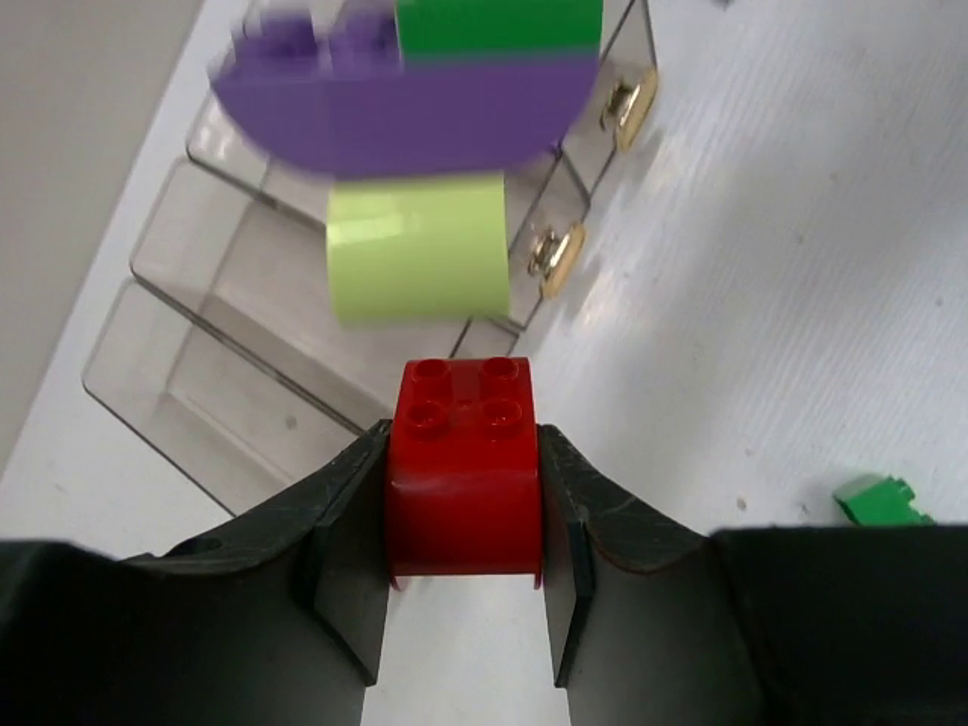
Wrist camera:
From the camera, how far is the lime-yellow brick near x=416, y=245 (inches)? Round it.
Roughly 4 in

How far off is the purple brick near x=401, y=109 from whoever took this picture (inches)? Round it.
Roughly 4 in

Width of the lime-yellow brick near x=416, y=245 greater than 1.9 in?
No

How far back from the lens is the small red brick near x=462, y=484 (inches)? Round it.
Roughly 5 in

